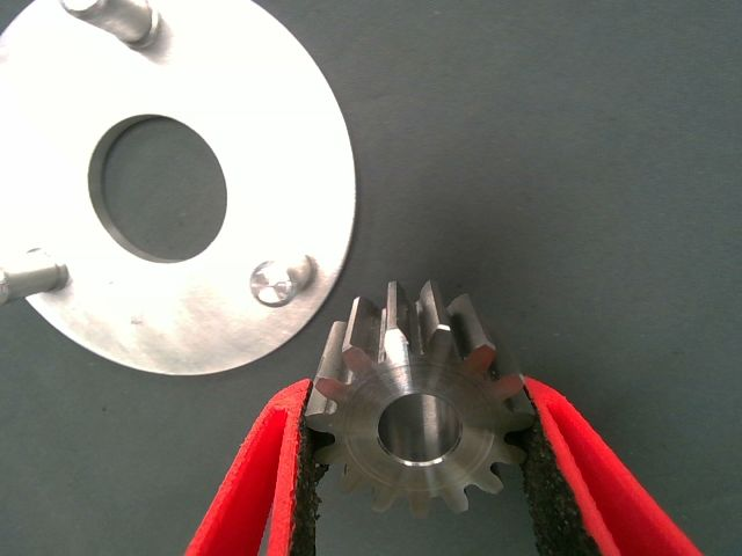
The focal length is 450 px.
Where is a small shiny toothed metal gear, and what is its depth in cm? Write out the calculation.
Pixel: (413, 408)
Opposite edges: (351, 314), (464, 488)
Apparent span = √((464 - 351)² + (488 - 314)²) = 207 px
Physical span ≈ 4.0 cm
Distance from the camera = focal length · physical span / apparent span = 450 · 4.0 / 207 = 8.7 cm
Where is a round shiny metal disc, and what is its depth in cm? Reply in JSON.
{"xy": [223, 70], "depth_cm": 13.5}
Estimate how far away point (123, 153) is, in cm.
14.8
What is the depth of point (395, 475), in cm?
8.5
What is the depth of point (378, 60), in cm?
13.8
